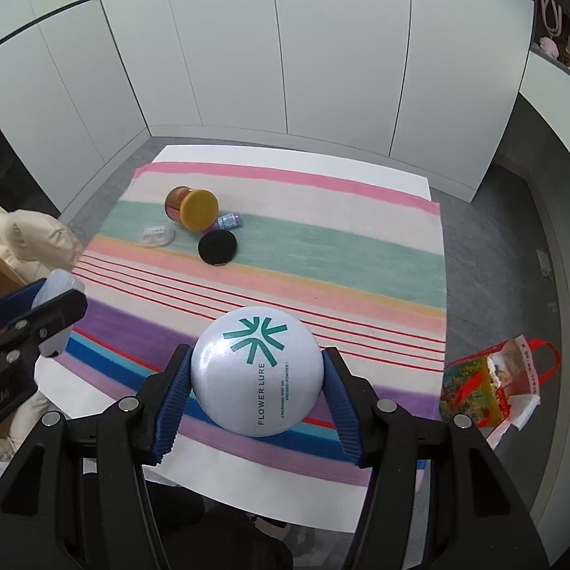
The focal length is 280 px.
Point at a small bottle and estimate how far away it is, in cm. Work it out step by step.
Location: (231, 220)
Edge pixels: (210, 225), (241, 218)
Apparent span = √((241 - 210)² + (225 - 218)²) = 32 px
Actual span ≈ 4.3 cm
Depth = focal length × actual span / apparent span = 280 × 4.3 / 32 = 37.6 cm
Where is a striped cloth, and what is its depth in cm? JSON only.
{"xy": [350, 256], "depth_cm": 34.0}
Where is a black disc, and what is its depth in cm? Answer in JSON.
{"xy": [217, 246], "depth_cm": 36.4}
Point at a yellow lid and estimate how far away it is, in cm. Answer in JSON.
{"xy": [197, 212], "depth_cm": 34.8}
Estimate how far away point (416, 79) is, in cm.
63.4
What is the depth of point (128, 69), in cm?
103.9
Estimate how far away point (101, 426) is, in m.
0.062
